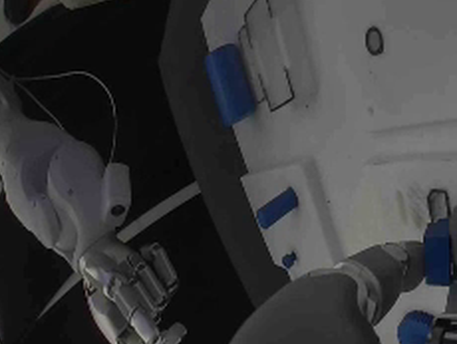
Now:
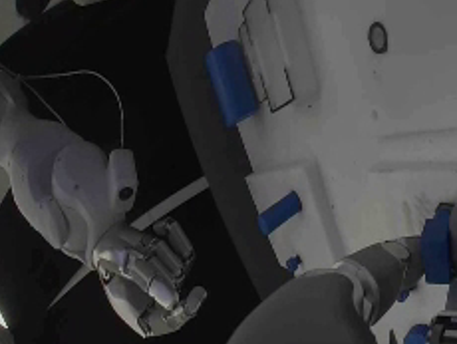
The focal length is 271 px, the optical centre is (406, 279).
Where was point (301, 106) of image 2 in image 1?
[298, 106]
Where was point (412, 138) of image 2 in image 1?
[404, 132]
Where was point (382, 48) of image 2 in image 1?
[378, 50]
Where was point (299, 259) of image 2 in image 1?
[294, 255]
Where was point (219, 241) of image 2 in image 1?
[210, 247]
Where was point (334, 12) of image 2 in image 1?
[333, 18]
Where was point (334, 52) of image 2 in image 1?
[332, 55]
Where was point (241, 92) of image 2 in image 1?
[239, 93]
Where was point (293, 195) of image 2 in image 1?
[289, 191]
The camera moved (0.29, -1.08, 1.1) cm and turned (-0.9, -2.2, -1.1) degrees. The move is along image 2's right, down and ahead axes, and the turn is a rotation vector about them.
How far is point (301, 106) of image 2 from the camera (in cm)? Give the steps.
Same point in image 1: (298, 106)
Lens distortion: too large to triangulate
Estimated depth ≈ 17.8 cm
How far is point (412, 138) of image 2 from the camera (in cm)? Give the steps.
Same point in image 1: (404, 132)
Lens distortion: too large to triangulate
Estimated depth ≈ 13.6 cm
